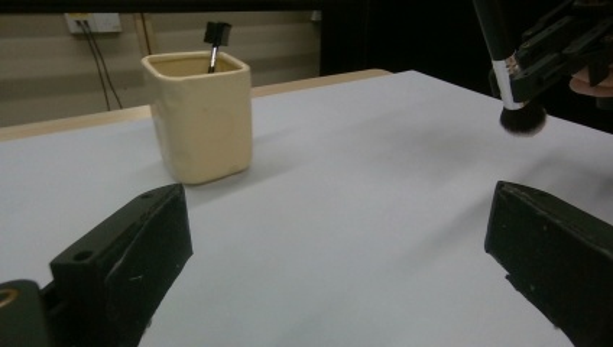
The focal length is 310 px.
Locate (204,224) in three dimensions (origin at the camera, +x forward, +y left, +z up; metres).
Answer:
(0.267, 0.088, -0.044)

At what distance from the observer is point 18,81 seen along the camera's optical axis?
109.8 cm

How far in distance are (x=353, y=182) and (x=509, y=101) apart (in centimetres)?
15.8

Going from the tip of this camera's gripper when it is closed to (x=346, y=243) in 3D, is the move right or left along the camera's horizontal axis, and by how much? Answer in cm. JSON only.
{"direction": "right", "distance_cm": 2.3}

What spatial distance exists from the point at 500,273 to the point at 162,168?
1.079 feet

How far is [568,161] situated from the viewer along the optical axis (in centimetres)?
40.6

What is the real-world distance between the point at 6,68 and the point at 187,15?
0.673 meters

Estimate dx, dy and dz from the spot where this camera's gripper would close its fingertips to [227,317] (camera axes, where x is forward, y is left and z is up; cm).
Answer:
(8.6, 6.1, -8.5)

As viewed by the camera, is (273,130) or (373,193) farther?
(273,130)

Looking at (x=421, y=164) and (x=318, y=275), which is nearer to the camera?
(x=318, y=275)

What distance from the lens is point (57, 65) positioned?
114.5 cm

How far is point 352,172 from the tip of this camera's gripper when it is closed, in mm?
241

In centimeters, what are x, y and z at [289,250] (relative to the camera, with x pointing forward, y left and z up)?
(25.0, 1.4, -6.2)

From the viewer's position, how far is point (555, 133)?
479 mm

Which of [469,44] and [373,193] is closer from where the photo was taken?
[373,193]

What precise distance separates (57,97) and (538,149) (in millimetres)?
1508

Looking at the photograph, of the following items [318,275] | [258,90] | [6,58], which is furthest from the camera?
[6,58]

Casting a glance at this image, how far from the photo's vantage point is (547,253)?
6.9 centimetres

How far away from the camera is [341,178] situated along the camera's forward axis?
0.340 metres

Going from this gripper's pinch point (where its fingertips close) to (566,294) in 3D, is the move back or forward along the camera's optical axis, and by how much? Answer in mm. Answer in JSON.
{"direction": "back", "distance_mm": 49}

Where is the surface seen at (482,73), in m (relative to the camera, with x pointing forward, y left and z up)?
(1.071, -0.601, 0.345)

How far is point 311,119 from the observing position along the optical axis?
464 millimetres

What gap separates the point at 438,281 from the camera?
0.235 meters

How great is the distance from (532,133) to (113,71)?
4.775ft

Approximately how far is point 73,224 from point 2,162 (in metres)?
0.147

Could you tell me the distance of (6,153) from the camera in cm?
33.4

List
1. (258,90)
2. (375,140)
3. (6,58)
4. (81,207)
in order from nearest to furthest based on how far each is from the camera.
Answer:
(81,207) < (375,140) < (258,90) < (6,58)
